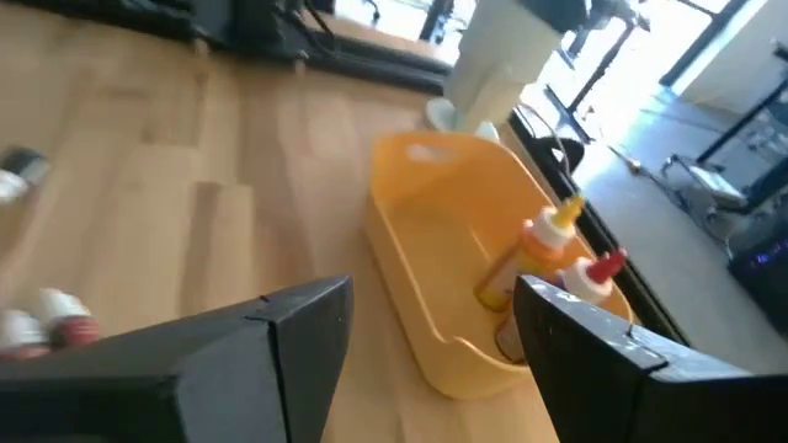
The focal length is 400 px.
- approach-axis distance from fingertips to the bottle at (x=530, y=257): 15.8 cm
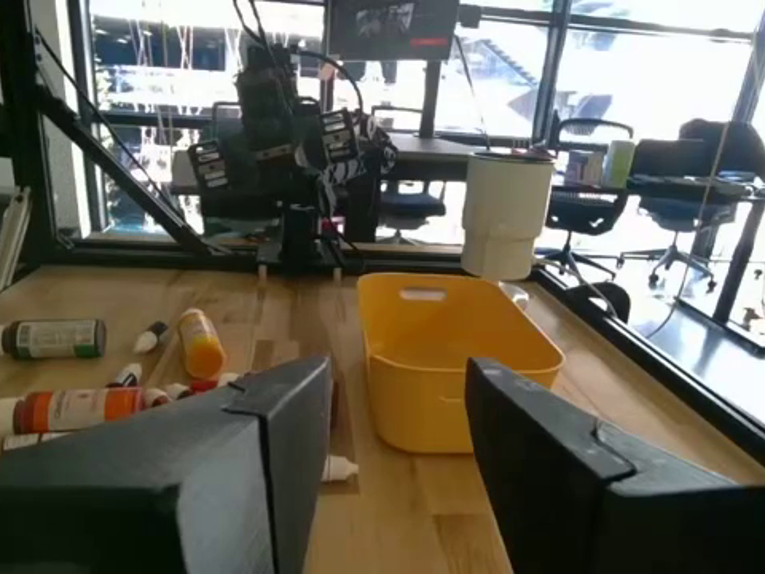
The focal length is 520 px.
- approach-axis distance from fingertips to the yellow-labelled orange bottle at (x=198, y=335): 32.6 cm
